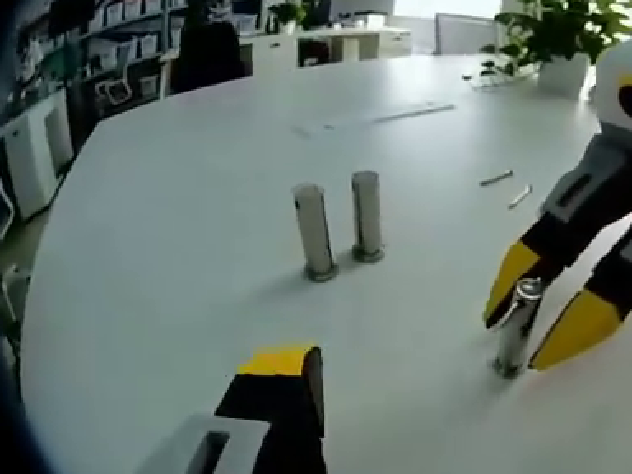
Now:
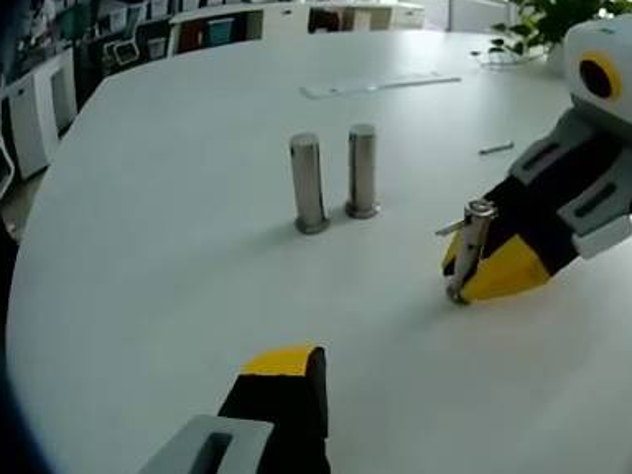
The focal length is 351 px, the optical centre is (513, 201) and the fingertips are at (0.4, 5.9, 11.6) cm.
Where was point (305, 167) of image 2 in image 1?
[312, 217]
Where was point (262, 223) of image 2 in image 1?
[269, 272]
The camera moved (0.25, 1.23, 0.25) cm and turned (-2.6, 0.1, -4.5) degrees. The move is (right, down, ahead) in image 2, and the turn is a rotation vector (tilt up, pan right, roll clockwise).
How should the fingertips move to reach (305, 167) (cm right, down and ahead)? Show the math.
Same point in image 1: (312, 217)
Lens distortion: too large to triangulate
Depth ≈ 18.5 cm
Right of the camera ≈ -12.6 cm
Down from the camera ≈ -2.0 cm
From the fingertips = (right, down, depth) - fingertips = (-12.6, -2.0, 18.5) - (0.4, 5.9, 11.6) = (-13.0, -7.9, 6.9) cm
Between the fingers? no
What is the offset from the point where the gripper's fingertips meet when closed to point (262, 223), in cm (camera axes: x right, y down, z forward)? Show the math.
Same point in image 1: (269, 272)
Lens distortion: too large to triangulate
Depth ≈ 20.1 cm
Right of the camera ≈ -17.8 cm
Down from the camera ≈ 1.5 cm
From the fingertips = (right, down, depth) - fingertips = (-17.8, 1.5, 20.1) - (0.4, 5.9, 11.6) = (-18.2, -4.4, 8.5) cm
Between the fingers? no
